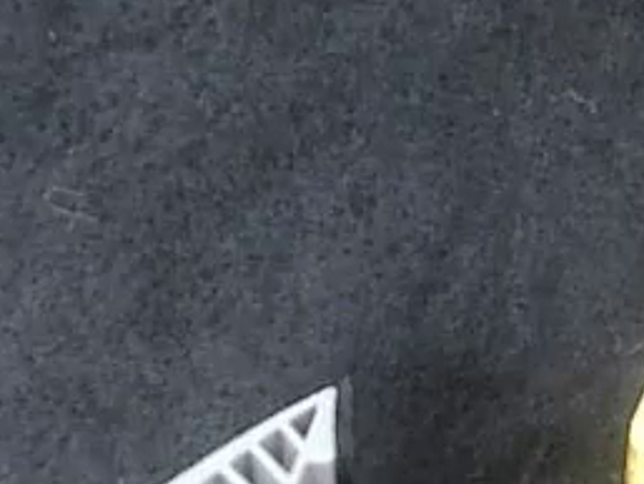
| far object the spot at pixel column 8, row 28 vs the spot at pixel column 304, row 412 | spot at pixel column 8, row 28 |
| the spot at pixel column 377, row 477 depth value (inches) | 5 |
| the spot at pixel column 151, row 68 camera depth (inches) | 6 |
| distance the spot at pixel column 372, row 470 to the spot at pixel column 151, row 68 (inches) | 2 |
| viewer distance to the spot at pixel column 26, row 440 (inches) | 6 |
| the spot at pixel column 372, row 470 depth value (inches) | 5 |
